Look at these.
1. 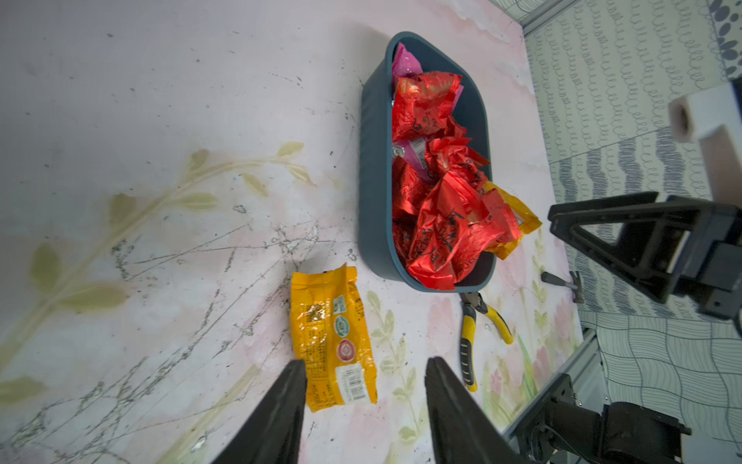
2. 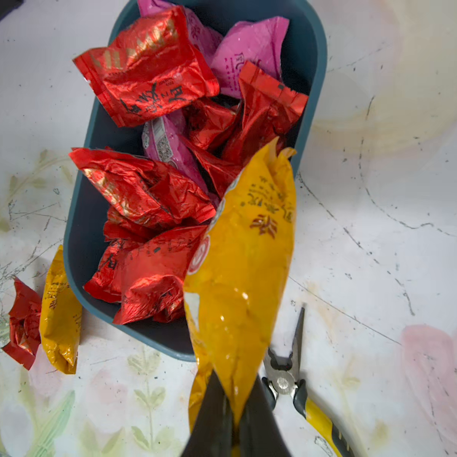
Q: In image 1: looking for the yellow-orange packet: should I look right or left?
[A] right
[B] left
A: [A] right
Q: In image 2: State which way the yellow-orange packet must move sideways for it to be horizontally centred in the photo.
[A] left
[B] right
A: [B] right
